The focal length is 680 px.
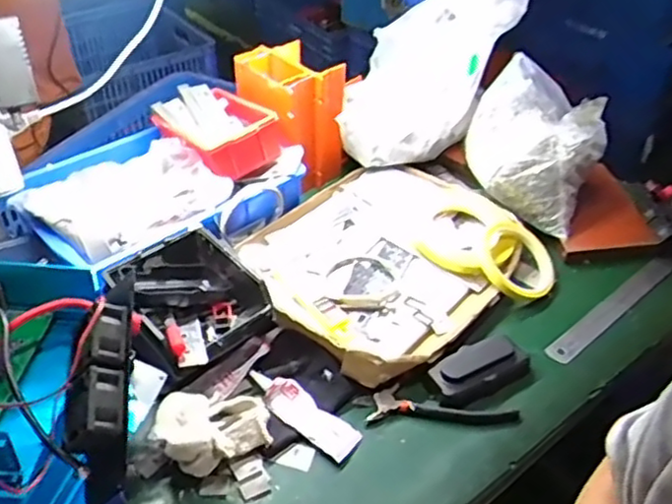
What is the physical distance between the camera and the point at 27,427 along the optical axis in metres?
0.381

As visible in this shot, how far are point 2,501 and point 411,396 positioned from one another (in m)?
0.389

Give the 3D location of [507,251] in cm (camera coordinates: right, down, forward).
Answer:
(19.8, -0.1, 78.1)

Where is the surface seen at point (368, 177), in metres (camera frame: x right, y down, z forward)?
(0.042, -0.097, 0.880)

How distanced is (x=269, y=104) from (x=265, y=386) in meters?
0.355

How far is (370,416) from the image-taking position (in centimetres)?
63.0

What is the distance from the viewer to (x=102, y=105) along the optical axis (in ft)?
6.342

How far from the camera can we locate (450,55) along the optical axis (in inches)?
33.34

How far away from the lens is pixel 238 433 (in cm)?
59.9

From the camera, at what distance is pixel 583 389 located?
2.147ft

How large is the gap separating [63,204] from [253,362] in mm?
264

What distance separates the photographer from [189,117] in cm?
82.6

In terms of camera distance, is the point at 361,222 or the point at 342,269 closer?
the point at 342,269

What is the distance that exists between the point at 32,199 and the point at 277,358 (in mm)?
310

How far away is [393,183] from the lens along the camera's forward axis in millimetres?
867

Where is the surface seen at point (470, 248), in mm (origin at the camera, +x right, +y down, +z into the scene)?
(152, -4, 764)

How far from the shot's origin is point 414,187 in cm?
86.3

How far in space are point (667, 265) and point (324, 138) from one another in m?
0.440

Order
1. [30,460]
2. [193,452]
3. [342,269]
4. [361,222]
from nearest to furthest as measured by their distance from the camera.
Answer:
1. [30,460]
2. [193,452]
3. [342,269]
4. [361,222]

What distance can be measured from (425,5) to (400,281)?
37.9 centimetres

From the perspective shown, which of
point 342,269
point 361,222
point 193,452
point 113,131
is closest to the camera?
point 193,452

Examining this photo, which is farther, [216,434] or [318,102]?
[318,102]

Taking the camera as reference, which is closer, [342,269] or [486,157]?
[342,269]
